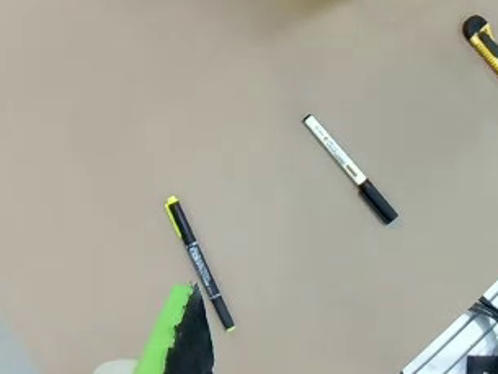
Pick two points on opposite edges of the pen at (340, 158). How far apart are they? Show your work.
True size ≈ 13.5 cm
Edge pixels: (306, 116), (391, 219)
Apparent size = sqrt((391 - 306)^2 + (219 - 116)^2) = 134 px
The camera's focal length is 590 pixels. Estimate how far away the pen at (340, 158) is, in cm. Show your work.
Distance from the camera = focal length * true size / apparent size = 590 * 13.5 / 134 = 59.4 cm
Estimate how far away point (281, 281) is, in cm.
54.3
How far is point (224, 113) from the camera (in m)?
0.578
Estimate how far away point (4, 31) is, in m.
0.535
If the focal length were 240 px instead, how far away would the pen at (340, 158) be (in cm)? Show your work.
Distance from the camera = focal length * true size / apparent size = 240 * 13.5 / 134 = 24.2 cm
